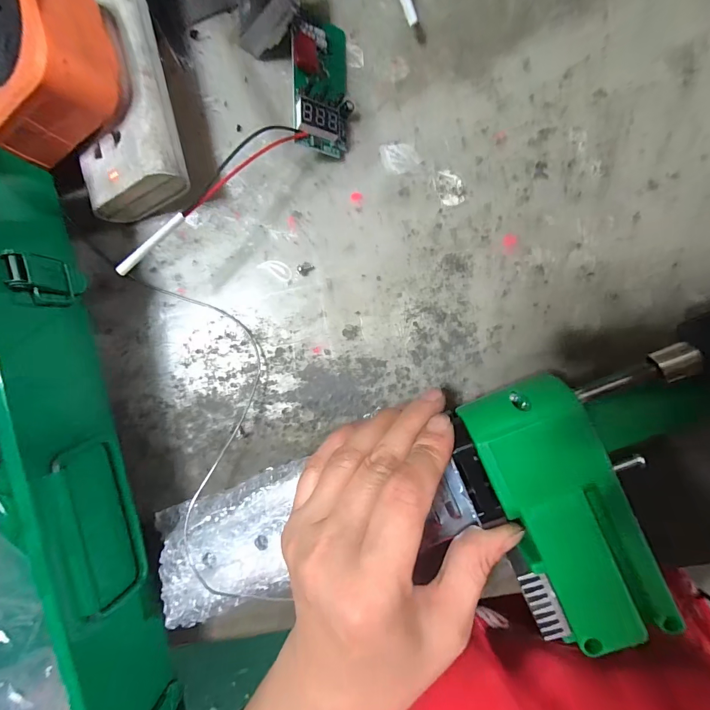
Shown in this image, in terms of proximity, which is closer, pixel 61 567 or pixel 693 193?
pixel 61 567

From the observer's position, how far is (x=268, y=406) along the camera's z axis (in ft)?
0.687

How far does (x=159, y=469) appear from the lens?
21.6cm

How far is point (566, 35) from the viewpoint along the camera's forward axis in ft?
0.648

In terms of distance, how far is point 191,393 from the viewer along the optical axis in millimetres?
212

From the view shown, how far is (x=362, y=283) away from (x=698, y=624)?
1.437 feet

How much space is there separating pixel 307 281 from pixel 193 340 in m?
0.080

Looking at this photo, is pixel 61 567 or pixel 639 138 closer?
pixel 61 567

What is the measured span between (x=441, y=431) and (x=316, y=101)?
0.185 meters

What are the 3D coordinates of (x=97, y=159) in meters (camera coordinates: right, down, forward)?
(-0.139, -0.106, 0.184)

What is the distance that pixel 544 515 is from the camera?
0.150 metres

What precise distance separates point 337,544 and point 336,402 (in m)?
0.086

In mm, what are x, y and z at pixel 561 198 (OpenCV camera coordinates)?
(120, -91, 199)

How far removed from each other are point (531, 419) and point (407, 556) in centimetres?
8.0

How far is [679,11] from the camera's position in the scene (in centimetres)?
19.5

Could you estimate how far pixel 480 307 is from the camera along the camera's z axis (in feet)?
0.663

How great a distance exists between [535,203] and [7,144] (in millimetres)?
278

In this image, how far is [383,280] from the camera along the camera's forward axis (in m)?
0.205

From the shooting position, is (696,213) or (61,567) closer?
(61,567)

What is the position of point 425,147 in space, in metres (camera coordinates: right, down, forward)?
(0.042, -0.124, 0.204)

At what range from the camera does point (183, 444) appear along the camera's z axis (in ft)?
0.697
